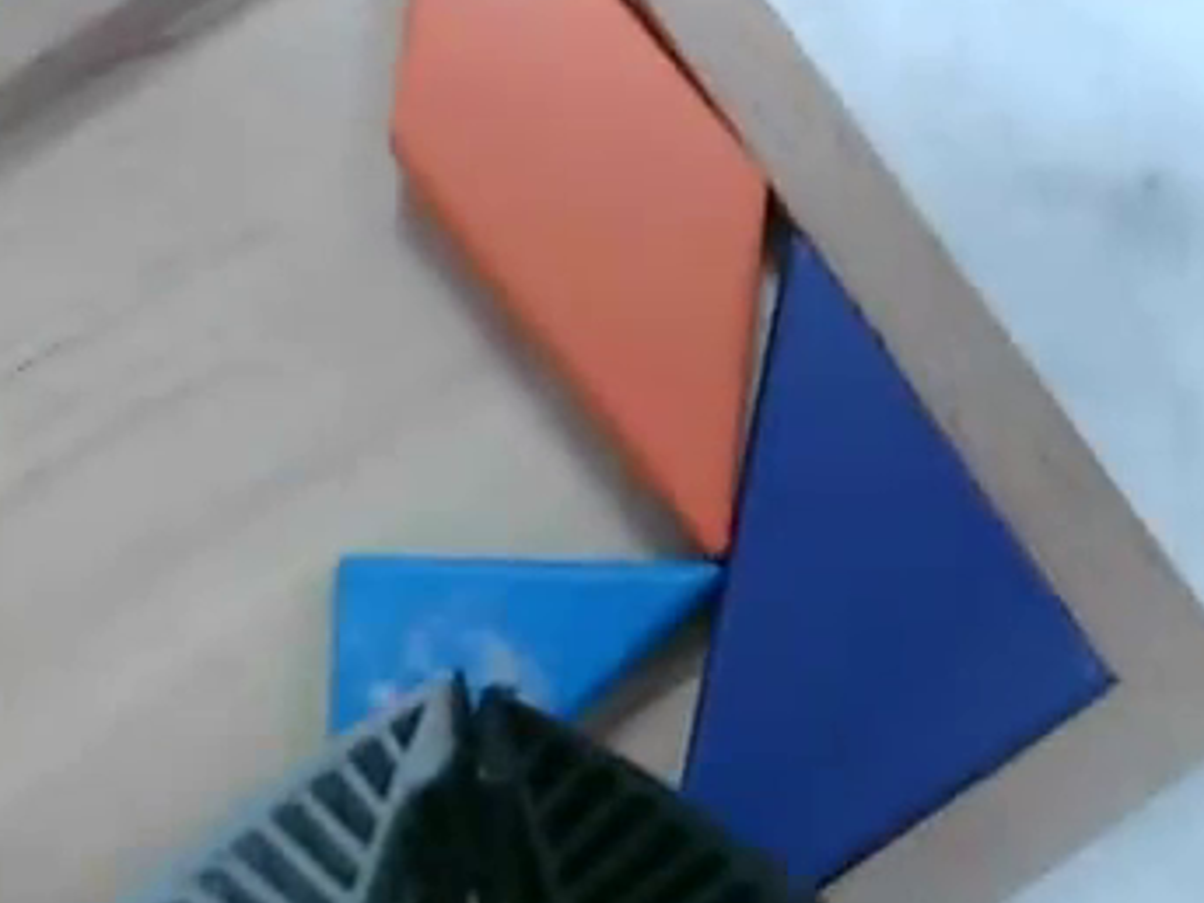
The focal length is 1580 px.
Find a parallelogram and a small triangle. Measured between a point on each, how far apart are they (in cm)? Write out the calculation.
Parallelogram: at (582, 194), depth ≈ 14.3 cm
Small triangle: at (495, 631), depth ≈ 13.9 cm
Gap across the image ≈ 4.0 cm
Depth gap = 14.3 - 13.9 = 0.4 cm
Total distance = √(gap across the image² + depth gap²) = √(4.0² + 0.4²) = 4.0 cm
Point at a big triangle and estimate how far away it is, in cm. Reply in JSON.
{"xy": [880, 561], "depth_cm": 13.8}
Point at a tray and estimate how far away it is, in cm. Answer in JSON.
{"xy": [40, 425], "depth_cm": 15.3}
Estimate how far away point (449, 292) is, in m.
0.152
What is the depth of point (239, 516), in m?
0.151
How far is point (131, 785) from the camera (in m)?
0.148
